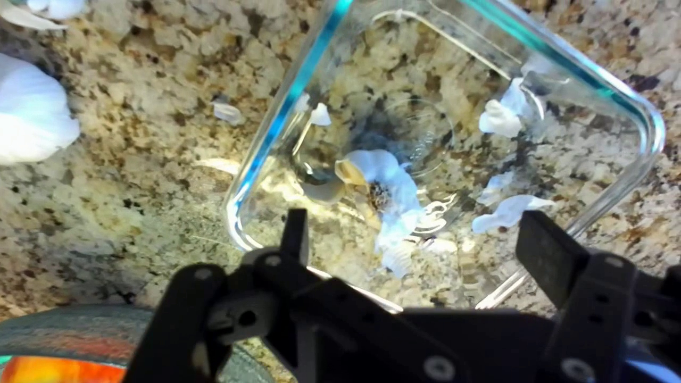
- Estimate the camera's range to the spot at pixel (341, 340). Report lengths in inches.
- approximately 3.3 in
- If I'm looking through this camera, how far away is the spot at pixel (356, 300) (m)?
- approximately 0.091 m
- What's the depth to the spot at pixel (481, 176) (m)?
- approximately 0.254 m
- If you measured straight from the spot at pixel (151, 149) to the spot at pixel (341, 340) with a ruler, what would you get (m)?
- approximately 0.215 m
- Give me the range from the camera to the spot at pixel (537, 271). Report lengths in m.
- approximately 0.147 m
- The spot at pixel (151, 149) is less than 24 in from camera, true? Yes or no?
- yes
